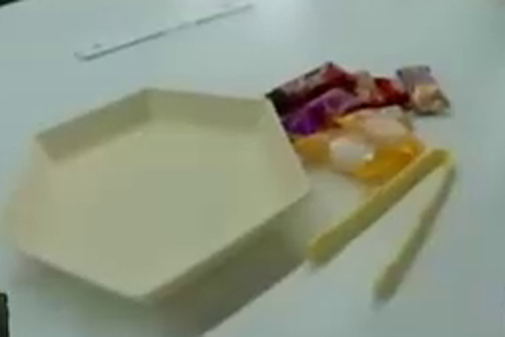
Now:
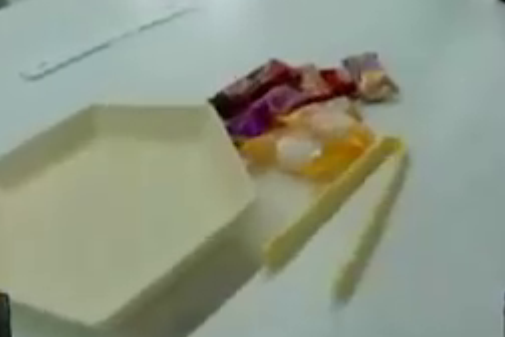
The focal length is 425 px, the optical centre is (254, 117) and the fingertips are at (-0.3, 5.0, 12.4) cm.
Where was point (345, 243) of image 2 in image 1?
[389, 246]
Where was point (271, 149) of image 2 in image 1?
[324, 148]
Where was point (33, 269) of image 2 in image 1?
[78, 239]
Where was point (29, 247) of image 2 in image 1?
[77, 218]
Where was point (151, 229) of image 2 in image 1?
[200, 213]
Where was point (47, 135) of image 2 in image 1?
[99, 113]
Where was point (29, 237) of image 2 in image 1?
[77, 208]
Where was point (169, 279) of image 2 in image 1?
[214, 262]
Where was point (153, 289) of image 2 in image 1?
[197, 270]
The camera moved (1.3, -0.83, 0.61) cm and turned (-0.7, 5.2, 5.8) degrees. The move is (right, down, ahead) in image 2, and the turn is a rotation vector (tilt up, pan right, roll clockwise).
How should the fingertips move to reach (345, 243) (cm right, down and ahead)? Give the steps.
Match in image 1: (389, 246)
Lens distortion: too large to triangulate
Depth by eye ≈ 24.6 cm
Right of the camera ≈ 5.5 cm
Down from the camera ≈ 7.7 cm
Offset = (right, down, depth) - fingertips = (5.5, 7.7, 24.6) - (-0.3, 5.0, 12.4) = (5.8, 2.7, 12.2) cm
Is that point where the fingertips would close? no
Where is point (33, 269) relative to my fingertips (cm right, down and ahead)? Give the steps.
Match in image 1: (78, 239)
Lens distortion: too large to triangulate
Depth by eye ≈ 23.5 cm
Right of the camera ≈ -14.3 cm
Down from the camera ≈ 9.8 cm
Offset = (right, down, depth) - fingertips = (-14.3, 9.8, 23.5) - (-0.3, 5.0, 12.4) = (-14.0, 4.8, 11.1) cm
Is that point where the fingertips would close? no
